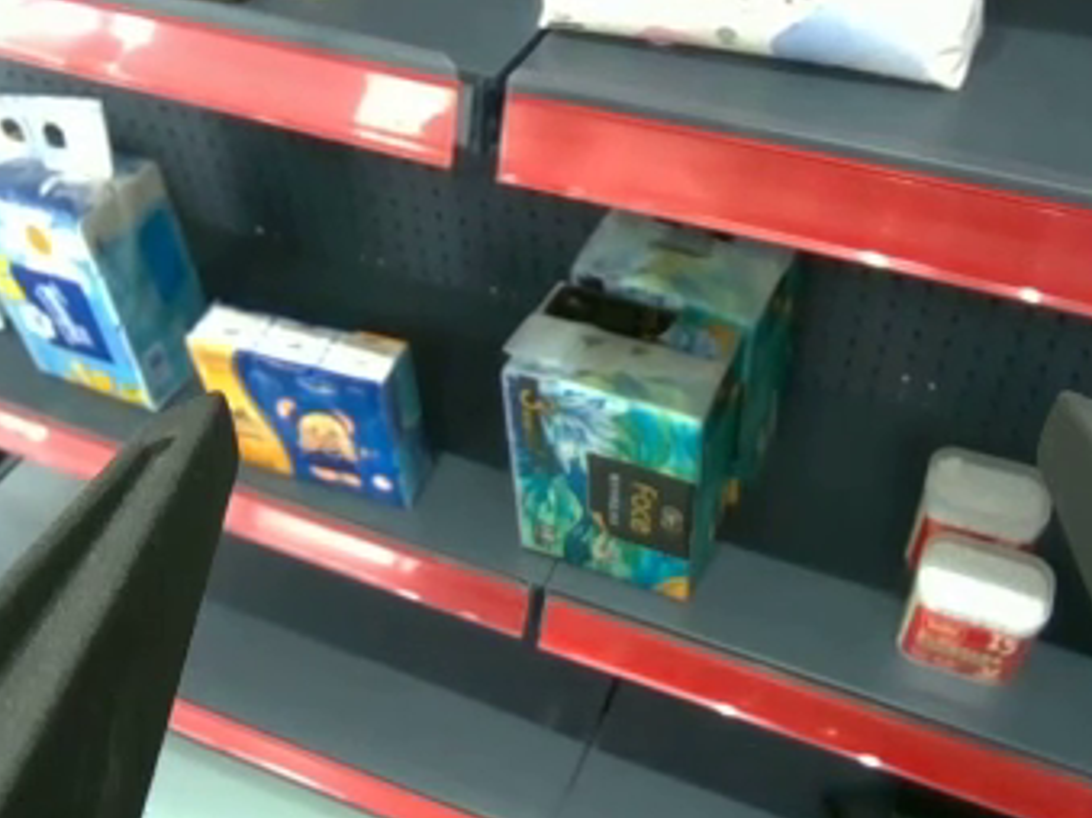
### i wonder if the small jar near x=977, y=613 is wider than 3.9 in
No

